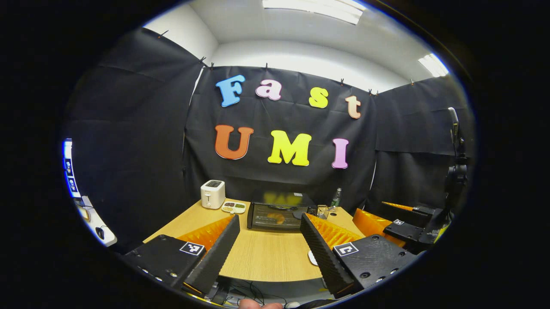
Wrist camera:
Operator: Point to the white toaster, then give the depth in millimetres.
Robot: (x=213, y=194), 717 millimeters
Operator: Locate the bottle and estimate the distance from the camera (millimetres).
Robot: (x=336, y=198), 838 millimeters
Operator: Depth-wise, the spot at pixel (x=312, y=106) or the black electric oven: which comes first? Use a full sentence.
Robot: Weighing the spot at pixel (x=312, y=106) against the black electric oven for camera distance, the nearer is the black electric oven.
